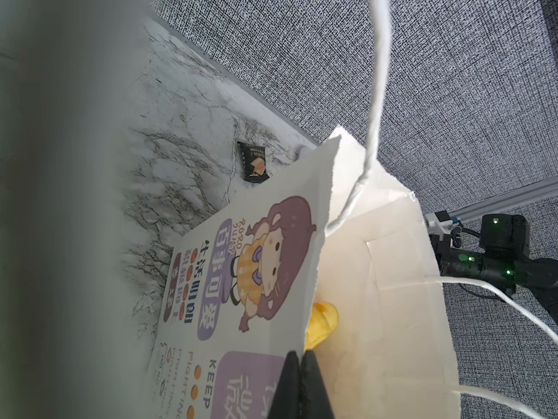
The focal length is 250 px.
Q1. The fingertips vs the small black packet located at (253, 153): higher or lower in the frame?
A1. In the frame, the fingertips appear lower than the small black packet located at (253, 153).

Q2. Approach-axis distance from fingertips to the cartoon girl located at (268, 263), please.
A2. Along the gripper's pointing direction, the cartoon girl located at (268, 263) lies ahead of the fingertips by 1.4 inches.

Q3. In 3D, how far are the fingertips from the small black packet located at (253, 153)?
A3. The small black packet located at (253, 153) is located 15.4 inches from the end effector's fingertips.

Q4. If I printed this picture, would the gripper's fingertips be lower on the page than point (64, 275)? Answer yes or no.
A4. Yes.

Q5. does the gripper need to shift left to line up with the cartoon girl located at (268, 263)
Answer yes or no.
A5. Yes.

